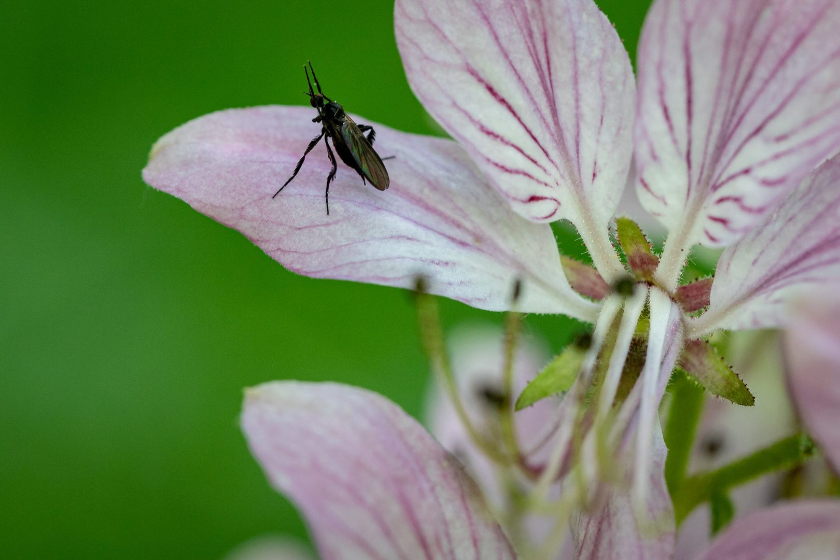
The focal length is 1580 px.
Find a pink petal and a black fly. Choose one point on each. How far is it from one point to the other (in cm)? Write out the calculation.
Pink petal: pixel (364, 218), depth ~ 8.4 cm
Black fly: pixel (344, 141), depth ~ 8.4 cm
Offset in the image plane ~ 0.4 cm
Depth offset = 8.4 - 8.4 = 0.0 cm
Distance = sqrt(offset in the image plane**2 + depth offset**2) = sqrt(0.4**2 + 0.0**2) = 0.4 cm
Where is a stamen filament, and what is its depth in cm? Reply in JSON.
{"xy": [650, 394], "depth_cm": 7.7}
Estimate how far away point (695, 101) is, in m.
0.08
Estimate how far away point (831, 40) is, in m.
0.08
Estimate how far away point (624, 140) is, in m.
0.08
